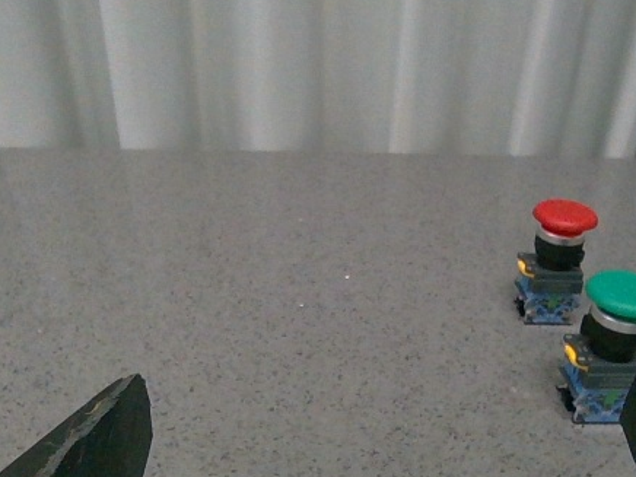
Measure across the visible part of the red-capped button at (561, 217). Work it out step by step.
True size ≈ 3.5 cm
Edges: (536, 217), (597, 217)
Size in pixels = 597 - 536 = 61 px
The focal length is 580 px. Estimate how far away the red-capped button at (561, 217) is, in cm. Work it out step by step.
Distance = focal length · true size / size in pixels = 580 · 3.5 / 61 = 33.3 cm
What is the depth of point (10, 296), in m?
0.403
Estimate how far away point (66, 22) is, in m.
0.639
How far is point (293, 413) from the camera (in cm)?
30.7
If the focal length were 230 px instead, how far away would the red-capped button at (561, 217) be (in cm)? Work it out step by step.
Distance = focal length · true size / size in pixels = 230 · 3.5 / 61 = 13.2 cm
